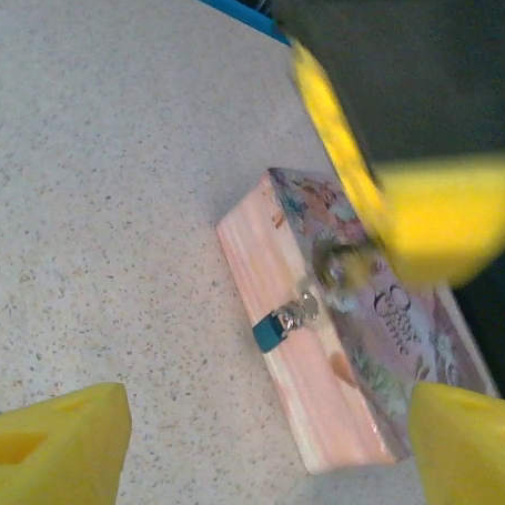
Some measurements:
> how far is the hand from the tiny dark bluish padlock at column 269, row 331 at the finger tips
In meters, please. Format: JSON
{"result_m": 0.26}
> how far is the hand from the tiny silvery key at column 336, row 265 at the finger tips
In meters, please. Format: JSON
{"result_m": 0.27}
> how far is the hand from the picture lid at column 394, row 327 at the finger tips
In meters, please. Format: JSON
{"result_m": 0.29}
